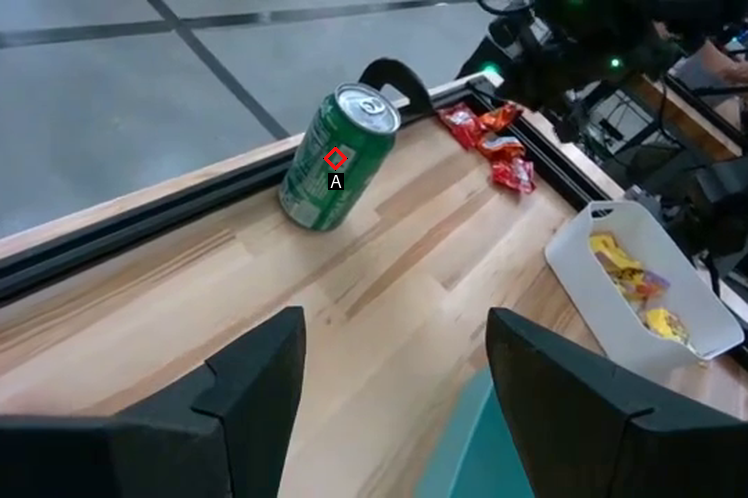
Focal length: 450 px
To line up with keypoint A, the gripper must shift left.
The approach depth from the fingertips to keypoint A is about 24 centimetres.
